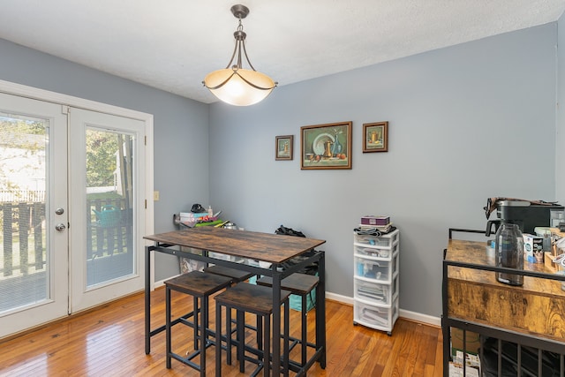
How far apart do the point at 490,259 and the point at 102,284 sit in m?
3.47

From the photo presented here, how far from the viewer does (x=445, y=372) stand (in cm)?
126

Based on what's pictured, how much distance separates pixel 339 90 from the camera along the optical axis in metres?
3.02

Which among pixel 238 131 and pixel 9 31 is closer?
pixel 9 31

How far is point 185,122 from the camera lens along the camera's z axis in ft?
12.5

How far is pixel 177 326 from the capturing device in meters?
2.57

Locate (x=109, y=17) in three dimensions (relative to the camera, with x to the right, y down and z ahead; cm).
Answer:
(-124, -123, 199)

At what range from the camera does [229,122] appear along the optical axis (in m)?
3.92

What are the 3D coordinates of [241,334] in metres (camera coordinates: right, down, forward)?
(-0.29, 1.03, 1.96)

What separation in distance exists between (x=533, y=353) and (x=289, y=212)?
241 cm

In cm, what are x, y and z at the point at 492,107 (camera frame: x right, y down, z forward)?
(173, -67, 229)

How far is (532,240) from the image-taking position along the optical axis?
4.89 ft

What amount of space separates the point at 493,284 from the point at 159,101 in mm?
3697

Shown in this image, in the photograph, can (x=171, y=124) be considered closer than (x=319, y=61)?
No

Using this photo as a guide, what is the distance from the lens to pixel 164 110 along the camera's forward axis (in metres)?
3.56

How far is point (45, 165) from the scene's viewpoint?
2.57 m

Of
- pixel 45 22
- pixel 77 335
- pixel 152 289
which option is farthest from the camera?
pixel 152 289

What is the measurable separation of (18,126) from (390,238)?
3373 millimetres

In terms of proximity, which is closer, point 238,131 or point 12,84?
point 12,84

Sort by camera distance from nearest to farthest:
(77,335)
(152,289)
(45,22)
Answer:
(45,22), (77,335), (152,289)

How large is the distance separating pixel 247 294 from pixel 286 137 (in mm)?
2070

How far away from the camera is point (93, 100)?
9.43 feet

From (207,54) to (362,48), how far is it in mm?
1402
